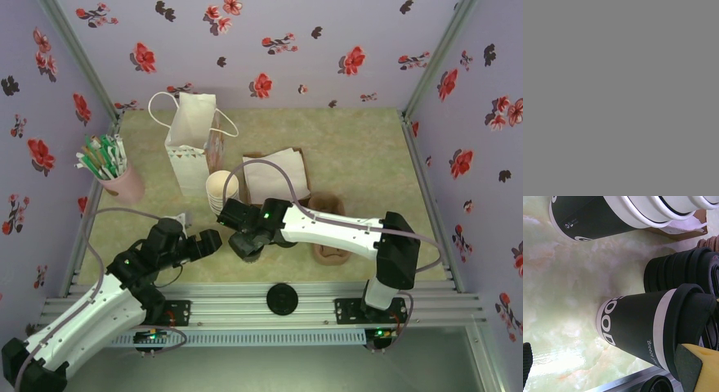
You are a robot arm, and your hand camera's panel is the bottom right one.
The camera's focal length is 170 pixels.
how far sideways is the takeout coffee @ column 635, row 333 from the tool tip
(in inches) Reply in plain English.
=> Close to 1.2 in right.
Estimate the distance between the fingertips and the spare lids @ column 687, row 270. (in inches) Reply in plain English.
=> Looks like 7.5 in.
How much approach distance remains between the fingertips and the takeout coffee @ column 635, row 333, in inches? Reply in plain English.
=> Approximately 2.0 in.
